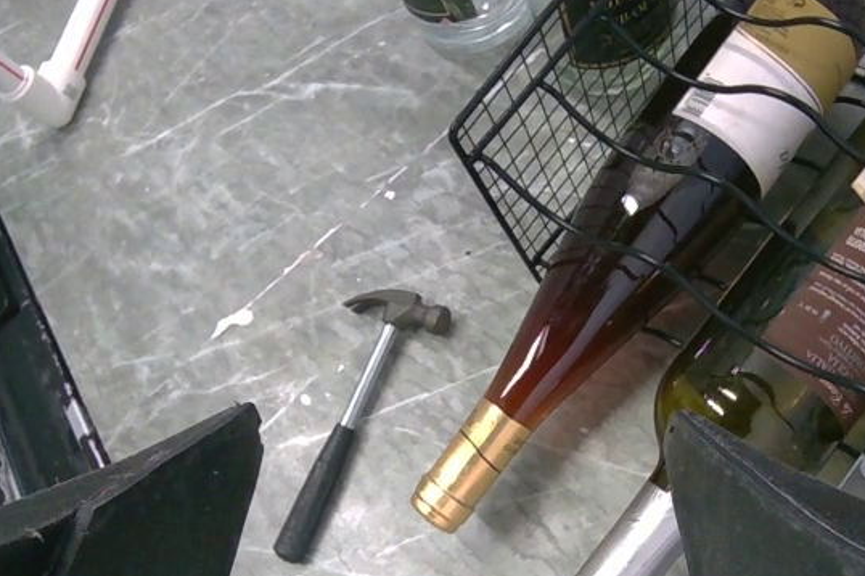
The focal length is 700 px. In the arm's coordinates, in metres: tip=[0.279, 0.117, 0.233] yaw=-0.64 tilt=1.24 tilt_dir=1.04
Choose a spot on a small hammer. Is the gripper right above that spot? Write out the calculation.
Small hammer: at (409, 314)
Going straight down, the gripper lands at: (608, 525)
Offset right in the image ≈ -0.107 m
Offset up in the image ≈ 0.120 m
Image right, in the arm's axes = (cos(yaw), sin(yaw)) = (cos(-0.64), sin(-0.64)) = (0.802, -0.597)
Image up, in the arm's axes = (-sin(yaw), cos(yaw)) = (0.597, 0.802)
Move = offset right * image right + offset up * image up = -0.107 * (0.802, -0.597) + 0.120 * (0.597, 0.802) = (-0.014, 0.160) m
Goal = tip + move = (0.279, 0.117) + (-0.014, 0.160) = (0.265, 0.277) m
Length of the move = sqrt((-0.014)^2 + 0.160^2) = 0.161 m
Lined up (within 0.02 m)? 0.161 >= 0.02, so no
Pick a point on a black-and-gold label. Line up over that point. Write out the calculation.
Black-and-gold label: at (640, 4)
Going straight down, the gripper lands at: (608, 525)
Offset right in the image ≈ 0.042 m
Offset up in the image ≈ 0.255 m
Image right, in the arm's axes = (cos(yaw), sin(yaw)) = (cos(-0.64), sin(-0.64)) = (0.802, -0.597)
Image up, in the arm's axes = (-sin(yaw), cos(yaw)) = (0.597, 0.802)
Move = offset right * image right + offset up * image up = 0.042 * (0.802, -0.597) + 0.255 * (0.597, 0.802) = (0.186, 0.179) m
Goal = tip + move = (0.279, 0.117) + (0.186, 0.179) = (0.465, 0.296) m
Length of the move = sqrt(0.186^2 + 0.179^2) = 0.258 m
Lined up before moving (within 0.02 m)? 0.258 >= 0.02, so no
